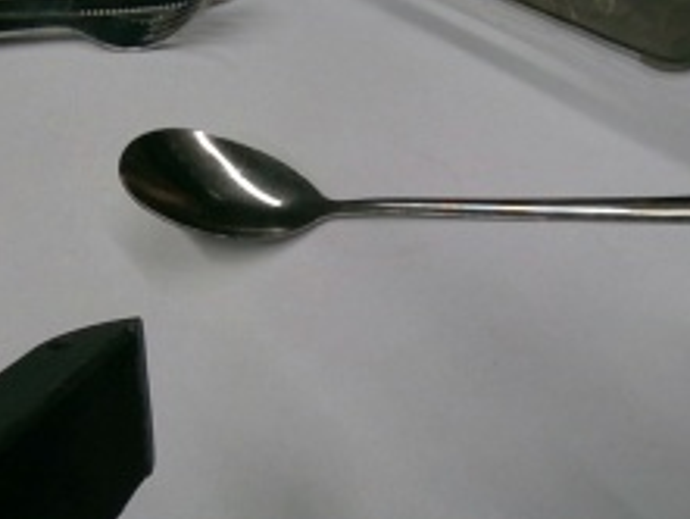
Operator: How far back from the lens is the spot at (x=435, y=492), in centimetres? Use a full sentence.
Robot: The spot at (x=435, y=492) has a depth from the camera of 12.4 cm.
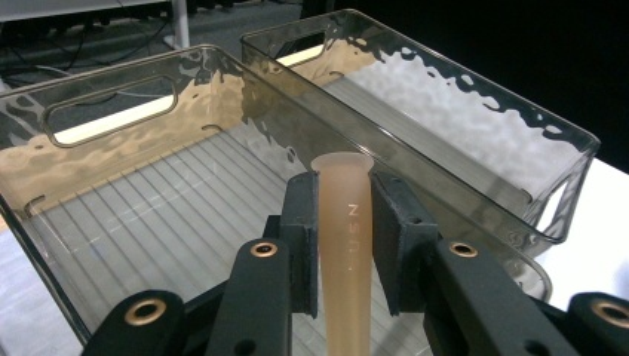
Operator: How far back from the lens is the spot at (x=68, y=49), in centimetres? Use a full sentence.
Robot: The spot at (x=68, y=49) has a depth from the camera of 141.3 cm.
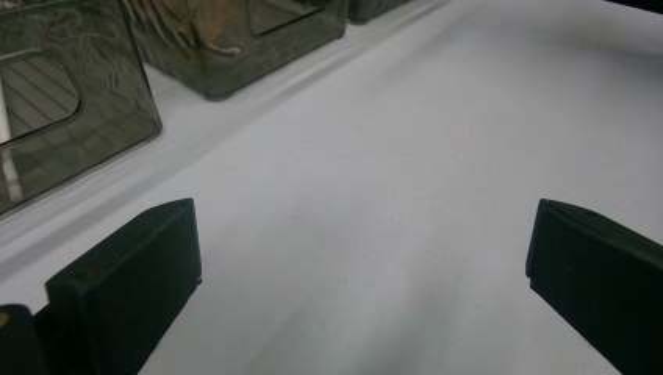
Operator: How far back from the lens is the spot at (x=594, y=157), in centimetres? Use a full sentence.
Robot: The spot at (x=594, y=157) has a depth from the camera of 22.0 cm.
